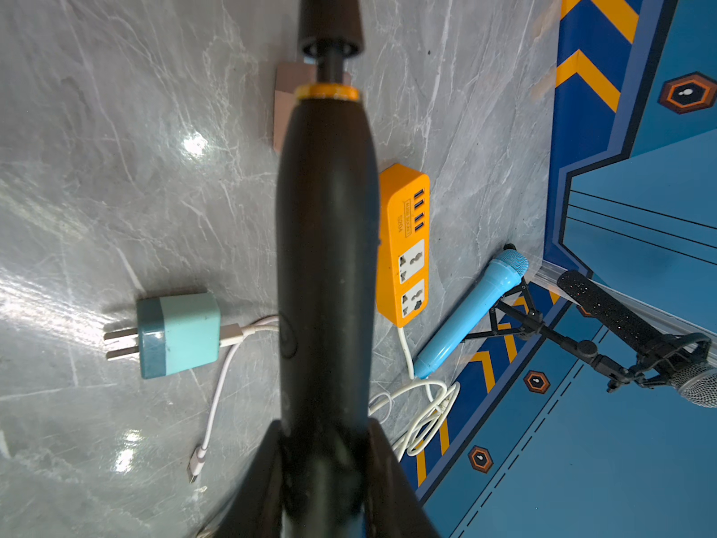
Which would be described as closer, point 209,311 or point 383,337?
point 209,311

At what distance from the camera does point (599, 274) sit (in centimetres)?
69.7

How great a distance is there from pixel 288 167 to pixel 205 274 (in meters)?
0.16

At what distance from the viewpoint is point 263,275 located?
22.3 centimetres

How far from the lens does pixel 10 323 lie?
132 mm

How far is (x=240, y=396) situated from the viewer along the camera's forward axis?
26.4 cm

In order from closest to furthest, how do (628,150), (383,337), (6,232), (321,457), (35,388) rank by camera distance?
1. (321,457)
2. (6,232)
3. (35,388)
4. (383,337)
5. (628,150)

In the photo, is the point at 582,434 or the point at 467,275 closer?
the point at 467,275

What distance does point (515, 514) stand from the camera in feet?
2.02

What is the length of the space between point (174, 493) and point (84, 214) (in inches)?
10.07

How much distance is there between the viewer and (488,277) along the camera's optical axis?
490 millimetres

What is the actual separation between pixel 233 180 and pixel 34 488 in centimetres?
22.7

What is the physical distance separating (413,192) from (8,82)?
0.23 meters

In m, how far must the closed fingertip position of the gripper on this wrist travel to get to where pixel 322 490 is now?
0.03

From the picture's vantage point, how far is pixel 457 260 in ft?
1.42

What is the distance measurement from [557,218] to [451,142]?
0.45 meters

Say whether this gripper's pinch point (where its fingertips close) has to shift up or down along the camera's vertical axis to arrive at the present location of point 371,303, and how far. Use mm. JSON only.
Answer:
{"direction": "up", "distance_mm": 42}

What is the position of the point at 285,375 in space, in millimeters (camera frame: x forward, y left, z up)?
(69, 17, -23)

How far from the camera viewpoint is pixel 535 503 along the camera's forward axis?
614 millimetres

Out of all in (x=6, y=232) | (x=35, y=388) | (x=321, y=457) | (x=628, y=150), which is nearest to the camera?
(x=321, y=457)

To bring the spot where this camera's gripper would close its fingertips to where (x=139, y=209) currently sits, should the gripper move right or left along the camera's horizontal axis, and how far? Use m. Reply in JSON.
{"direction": "left", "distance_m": 0.108}

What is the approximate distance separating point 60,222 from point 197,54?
3.98 inches

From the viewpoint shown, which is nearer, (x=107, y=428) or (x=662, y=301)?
(x=107, y=428)

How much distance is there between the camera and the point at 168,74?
0.13 m

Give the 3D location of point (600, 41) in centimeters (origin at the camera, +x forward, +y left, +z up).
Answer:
(37.1, -27.1, 24.1)

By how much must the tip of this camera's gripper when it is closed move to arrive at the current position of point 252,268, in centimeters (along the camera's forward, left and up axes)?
(11.9, 6.8, 4.9)

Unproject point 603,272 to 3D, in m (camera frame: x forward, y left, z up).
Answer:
(0.685, -0.500, -0.007)
